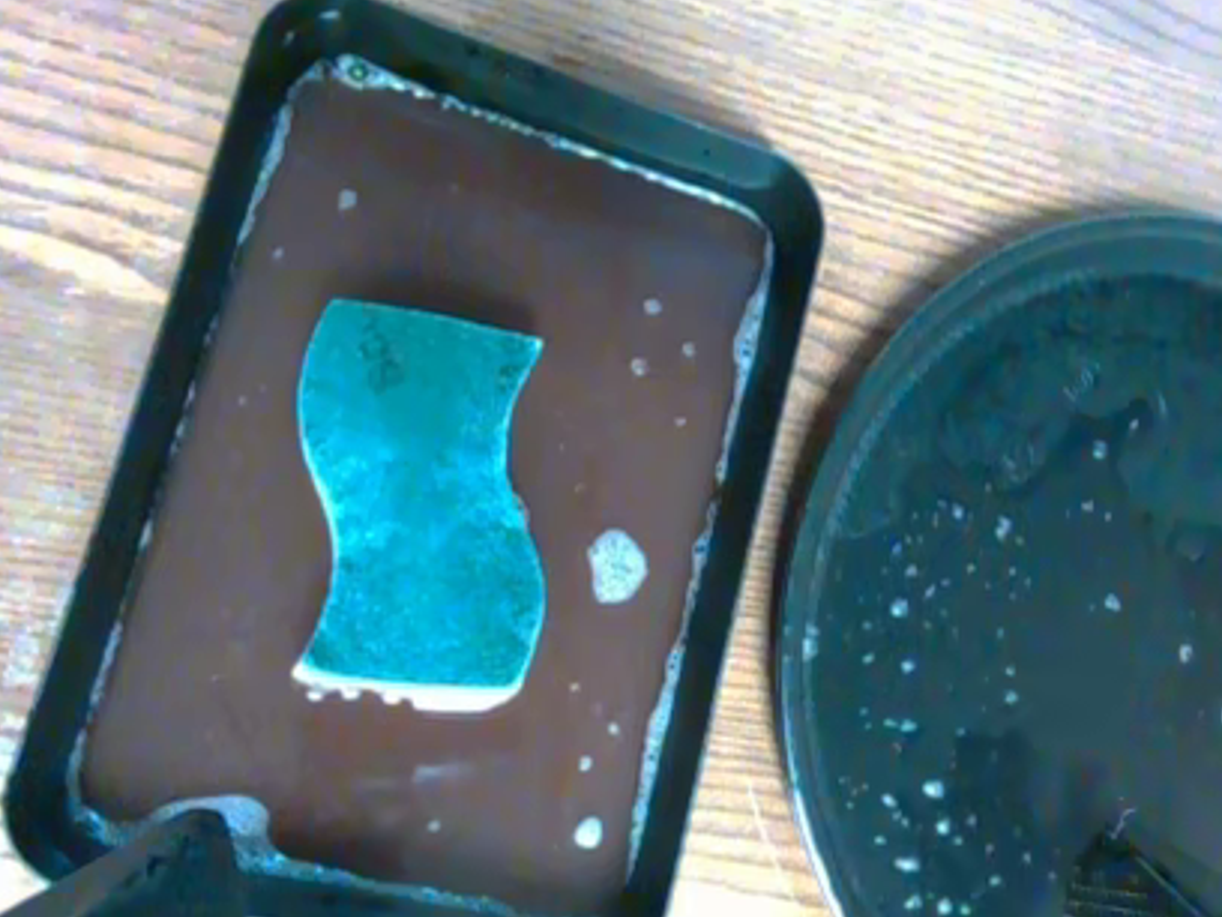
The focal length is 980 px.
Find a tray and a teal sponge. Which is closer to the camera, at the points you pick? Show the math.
Tray: at (1190, 522), depth ≈ 40.1 cm
Teal sponge: at (420, 507), depth ≈ 30.0 cm
Depths: 30.0 < 40.1
Closer to the camera: teal sponge
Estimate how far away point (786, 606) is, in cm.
34.3
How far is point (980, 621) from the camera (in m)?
0.373
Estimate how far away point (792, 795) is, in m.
0.332
